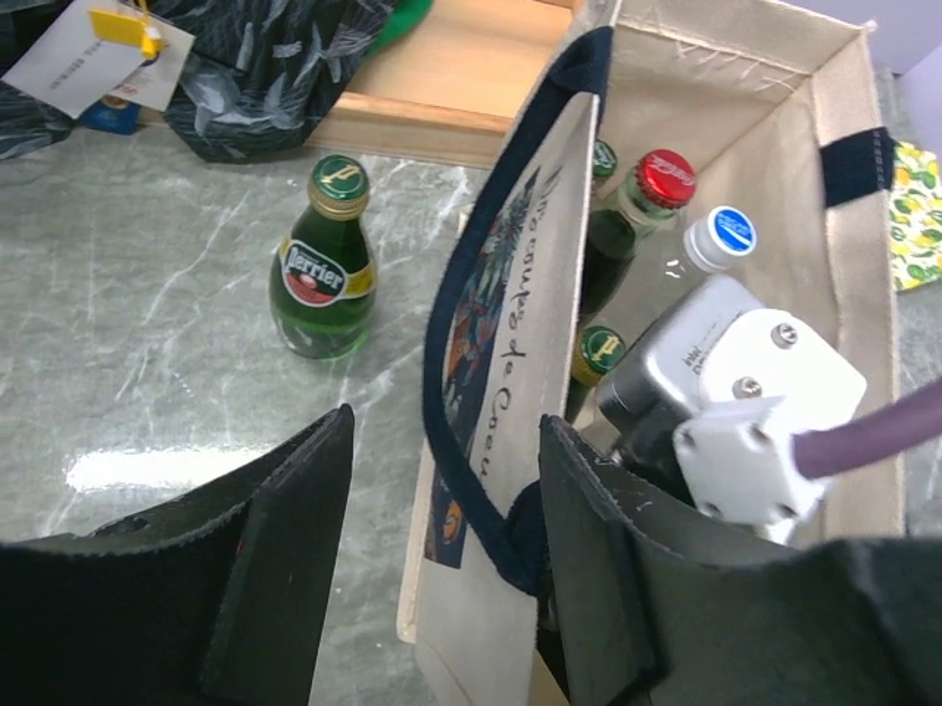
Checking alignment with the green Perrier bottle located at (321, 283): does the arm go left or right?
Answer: left
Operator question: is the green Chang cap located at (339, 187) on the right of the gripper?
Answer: No
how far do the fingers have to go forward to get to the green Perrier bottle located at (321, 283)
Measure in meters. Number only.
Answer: 0.151
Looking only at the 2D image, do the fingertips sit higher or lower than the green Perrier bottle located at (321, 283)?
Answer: Lower
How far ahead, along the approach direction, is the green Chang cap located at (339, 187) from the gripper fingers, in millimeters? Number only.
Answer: 144
